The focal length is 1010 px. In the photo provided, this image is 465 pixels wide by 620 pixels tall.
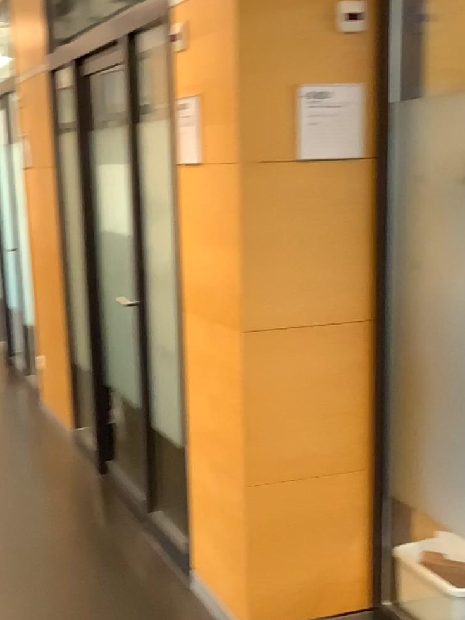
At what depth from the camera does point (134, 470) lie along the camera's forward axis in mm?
4116

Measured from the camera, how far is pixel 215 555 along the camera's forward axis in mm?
3266

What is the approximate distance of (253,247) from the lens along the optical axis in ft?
10.2

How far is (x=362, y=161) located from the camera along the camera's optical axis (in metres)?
3.07

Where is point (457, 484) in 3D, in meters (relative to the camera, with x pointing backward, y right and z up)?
(-2.96, 0.66, -0.51)

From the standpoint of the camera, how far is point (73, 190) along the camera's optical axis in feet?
16.5

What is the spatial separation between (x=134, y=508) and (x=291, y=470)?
1153 millimetres

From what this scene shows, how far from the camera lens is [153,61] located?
384 centimetres

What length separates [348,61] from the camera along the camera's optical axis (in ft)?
9.91

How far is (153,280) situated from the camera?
3672 millimetres

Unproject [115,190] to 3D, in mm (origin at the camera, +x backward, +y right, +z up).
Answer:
(-4320, -491, 500)

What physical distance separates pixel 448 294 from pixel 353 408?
0.53m

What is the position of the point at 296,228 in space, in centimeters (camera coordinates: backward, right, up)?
(-313, 19, 25)

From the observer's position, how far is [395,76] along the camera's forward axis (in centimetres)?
315
